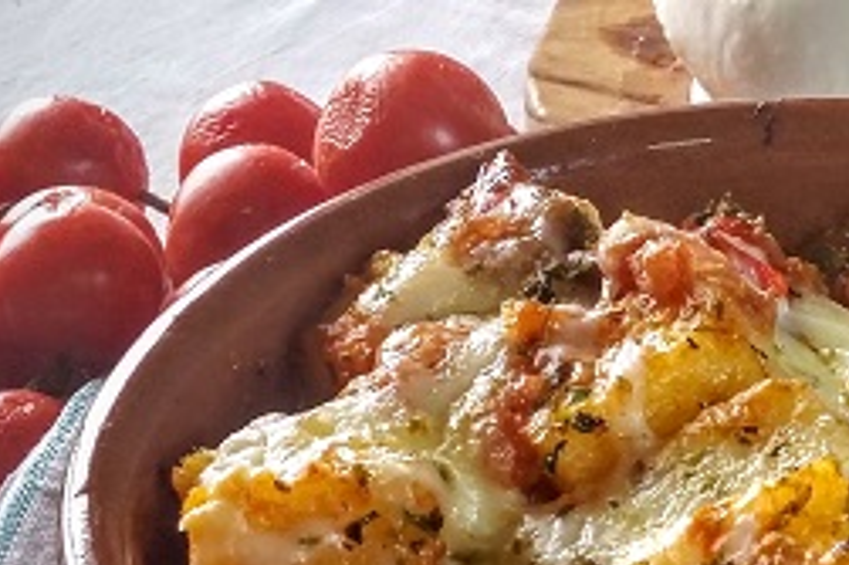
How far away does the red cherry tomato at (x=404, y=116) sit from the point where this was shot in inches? About 21.1in from the camera.
